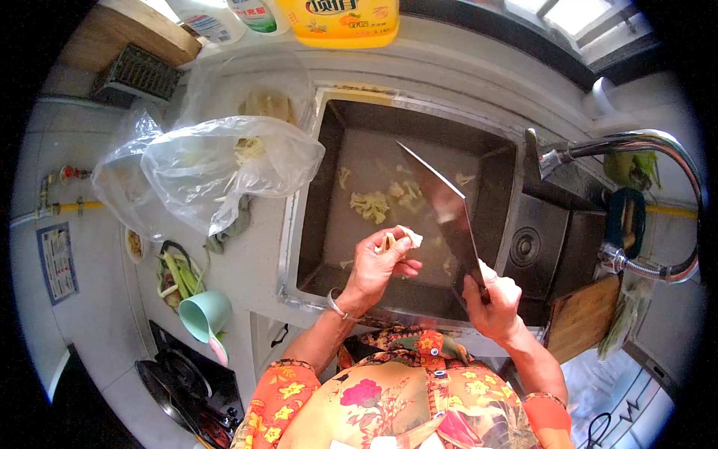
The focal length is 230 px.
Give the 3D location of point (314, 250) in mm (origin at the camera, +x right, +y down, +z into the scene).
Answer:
(-121, 36, 561)

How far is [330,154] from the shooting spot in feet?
1.747

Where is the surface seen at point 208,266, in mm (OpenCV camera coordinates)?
(-355, 69, 440)

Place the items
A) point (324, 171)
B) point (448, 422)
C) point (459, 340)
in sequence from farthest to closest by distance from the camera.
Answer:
point (324, 171), point (459, 340), point (448, 422)

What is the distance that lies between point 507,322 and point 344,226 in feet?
1.358

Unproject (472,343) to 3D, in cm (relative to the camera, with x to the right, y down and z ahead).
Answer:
(24.3, 23.9, 43.4)

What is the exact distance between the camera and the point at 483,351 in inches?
17.57

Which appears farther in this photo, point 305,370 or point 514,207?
point 514,207

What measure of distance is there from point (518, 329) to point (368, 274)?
0.223m

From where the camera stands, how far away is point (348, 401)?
0.195 metres

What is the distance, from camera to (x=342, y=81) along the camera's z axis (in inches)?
13.91

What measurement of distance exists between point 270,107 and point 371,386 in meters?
0.409

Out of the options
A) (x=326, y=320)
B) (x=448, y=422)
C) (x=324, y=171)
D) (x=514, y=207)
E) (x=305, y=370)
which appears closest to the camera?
(x=448, y=422)

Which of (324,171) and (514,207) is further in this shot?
(324,171)

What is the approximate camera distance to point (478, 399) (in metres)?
0.185

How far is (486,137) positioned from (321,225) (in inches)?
18.28

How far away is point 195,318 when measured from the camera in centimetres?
35.2

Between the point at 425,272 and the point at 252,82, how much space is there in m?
0.580

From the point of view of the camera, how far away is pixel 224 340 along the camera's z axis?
0.478 metres

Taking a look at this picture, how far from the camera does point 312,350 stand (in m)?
0.301

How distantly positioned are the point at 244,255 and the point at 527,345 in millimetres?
523

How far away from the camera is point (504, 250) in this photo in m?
0.377
